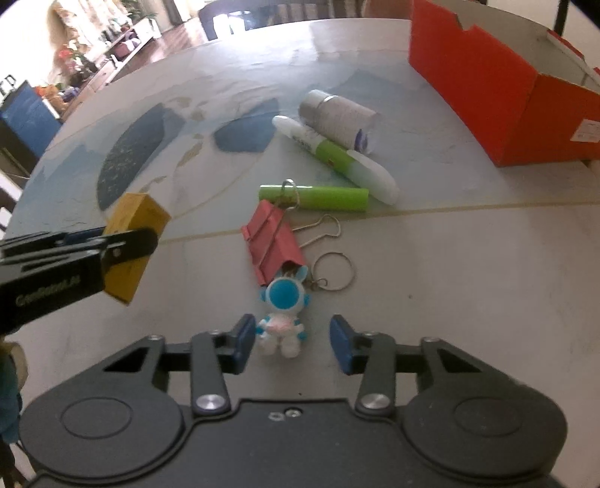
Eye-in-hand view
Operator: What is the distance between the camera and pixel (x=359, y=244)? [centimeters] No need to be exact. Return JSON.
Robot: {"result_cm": 19}
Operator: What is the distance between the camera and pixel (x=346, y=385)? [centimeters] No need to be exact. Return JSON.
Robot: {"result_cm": 15}
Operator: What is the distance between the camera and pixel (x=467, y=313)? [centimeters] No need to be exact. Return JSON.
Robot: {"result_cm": 16}
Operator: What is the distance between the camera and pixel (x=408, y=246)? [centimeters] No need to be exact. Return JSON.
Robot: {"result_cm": 18}
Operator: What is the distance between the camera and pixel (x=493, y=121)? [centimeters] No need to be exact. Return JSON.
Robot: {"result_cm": 18}
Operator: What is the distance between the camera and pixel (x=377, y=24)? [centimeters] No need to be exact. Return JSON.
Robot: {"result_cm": 36}
